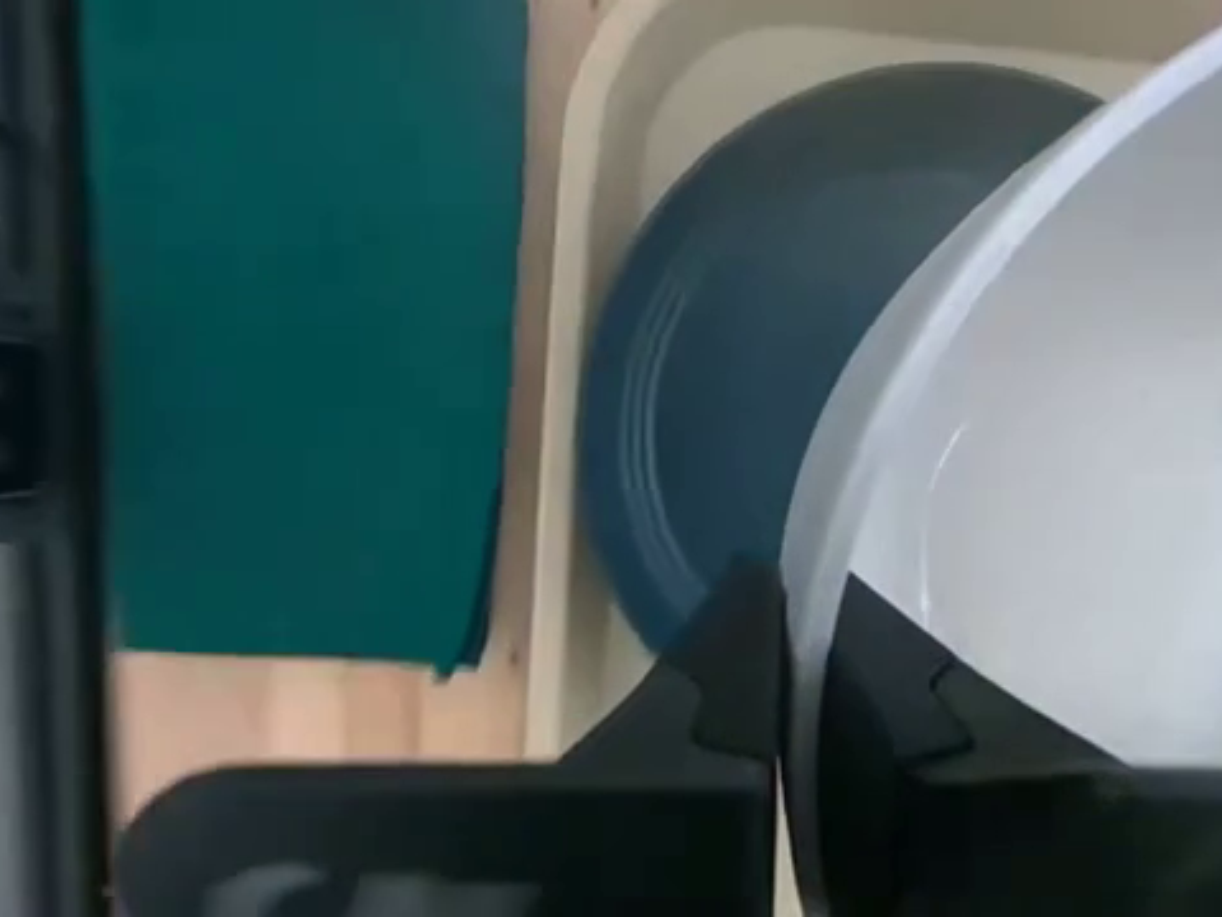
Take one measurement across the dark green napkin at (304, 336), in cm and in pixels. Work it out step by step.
Real size: about 11.5 cm
Edges: (105, 336), (512, 336)
Size in pixels = 512 - 105 = 407 px
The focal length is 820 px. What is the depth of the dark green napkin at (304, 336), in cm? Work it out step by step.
Depth = focal length * real size / size in pixels = 820 * 11.5 / 407 = 23.2 cm
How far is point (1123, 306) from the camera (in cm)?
11.0
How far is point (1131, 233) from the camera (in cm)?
10.3
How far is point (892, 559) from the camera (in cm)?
11.6
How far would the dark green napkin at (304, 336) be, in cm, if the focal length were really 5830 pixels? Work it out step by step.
Depth = focal length * real size / size in pixels = 5830 * 11.5 / 407 = 164.7 cm
